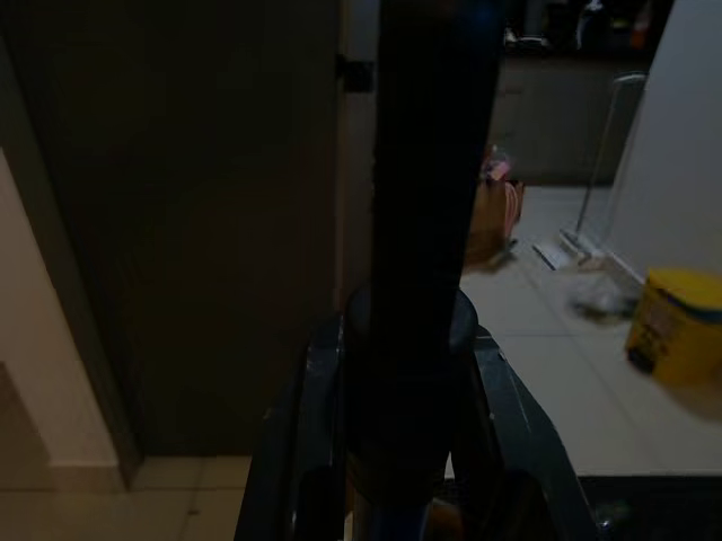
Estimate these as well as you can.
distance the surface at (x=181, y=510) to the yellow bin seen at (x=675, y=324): 118.3 cm
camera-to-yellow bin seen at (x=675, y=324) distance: 108.9 cm
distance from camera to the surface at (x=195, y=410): 83.7 cm
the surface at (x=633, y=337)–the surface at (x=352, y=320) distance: 140.3 cm
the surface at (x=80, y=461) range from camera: 83.8 cm
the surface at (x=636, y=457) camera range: 95.6 cm
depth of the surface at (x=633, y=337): 124.2 cm
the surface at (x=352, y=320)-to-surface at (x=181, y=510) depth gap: 75.9 cm
